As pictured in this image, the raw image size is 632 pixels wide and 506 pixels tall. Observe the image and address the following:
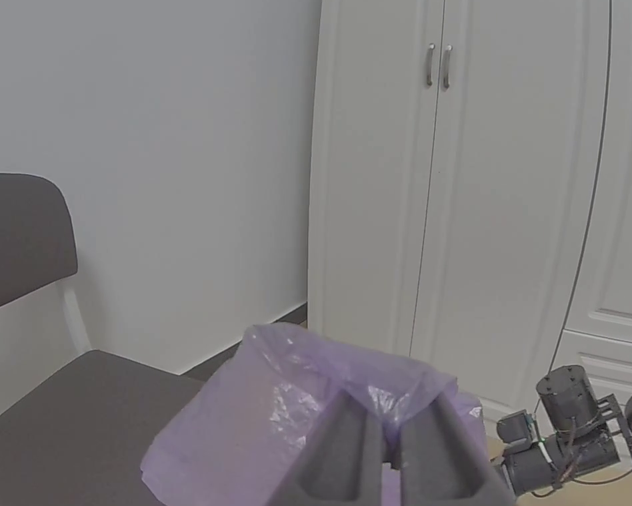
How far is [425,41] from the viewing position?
730 mm

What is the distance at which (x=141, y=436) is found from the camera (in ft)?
1.650

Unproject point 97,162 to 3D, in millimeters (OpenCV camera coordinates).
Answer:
(-539, -194, 769)

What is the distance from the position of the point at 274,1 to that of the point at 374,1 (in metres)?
0.403

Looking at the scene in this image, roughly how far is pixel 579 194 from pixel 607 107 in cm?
20.5

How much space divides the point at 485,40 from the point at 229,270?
1040 millimetres

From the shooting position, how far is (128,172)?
33.13 inches

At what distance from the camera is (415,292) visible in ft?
3.158

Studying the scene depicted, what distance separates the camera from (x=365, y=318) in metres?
1.103

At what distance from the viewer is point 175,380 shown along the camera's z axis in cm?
62.6

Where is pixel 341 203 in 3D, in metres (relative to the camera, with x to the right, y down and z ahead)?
(0.076, -0.146, 1.037)

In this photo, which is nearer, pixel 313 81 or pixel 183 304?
pixel 183 304

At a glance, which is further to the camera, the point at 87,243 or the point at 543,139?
the point at 87,243

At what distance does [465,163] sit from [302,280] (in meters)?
0.924

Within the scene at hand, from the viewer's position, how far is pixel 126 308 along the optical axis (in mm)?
936

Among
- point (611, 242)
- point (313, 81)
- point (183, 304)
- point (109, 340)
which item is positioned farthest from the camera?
point (313, 81)

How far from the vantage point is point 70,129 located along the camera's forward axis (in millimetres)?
695

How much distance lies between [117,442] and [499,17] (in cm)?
110.1

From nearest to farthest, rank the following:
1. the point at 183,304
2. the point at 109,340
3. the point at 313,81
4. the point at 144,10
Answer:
the point at 144,10, the point at 109,340, the point at 183,304, the point at 313,81

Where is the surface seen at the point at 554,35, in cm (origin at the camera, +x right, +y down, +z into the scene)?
(51.0, -46.4, 53.8)

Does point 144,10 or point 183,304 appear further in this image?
point 183,304

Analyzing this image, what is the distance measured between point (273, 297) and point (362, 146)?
73.8 cm

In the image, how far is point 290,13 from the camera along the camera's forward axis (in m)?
1.052
